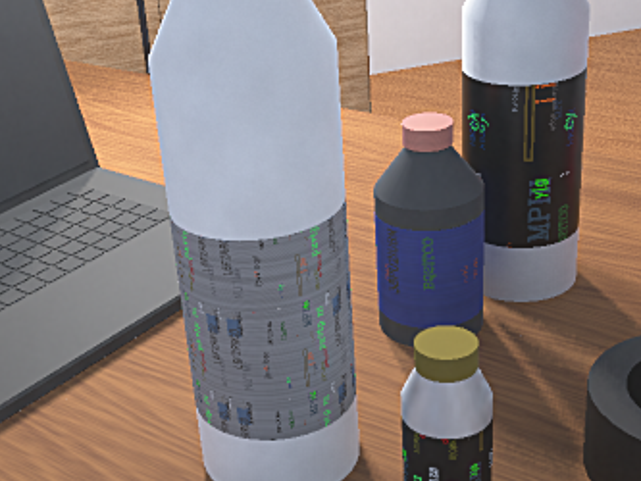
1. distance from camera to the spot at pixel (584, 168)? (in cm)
95.3 cm.
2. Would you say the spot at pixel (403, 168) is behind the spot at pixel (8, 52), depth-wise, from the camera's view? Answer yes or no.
No.
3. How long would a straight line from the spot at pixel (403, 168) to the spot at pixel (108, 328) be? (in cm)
22.1 cm.
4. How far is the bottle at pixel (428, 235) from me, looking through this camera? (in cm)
68.9 cm.
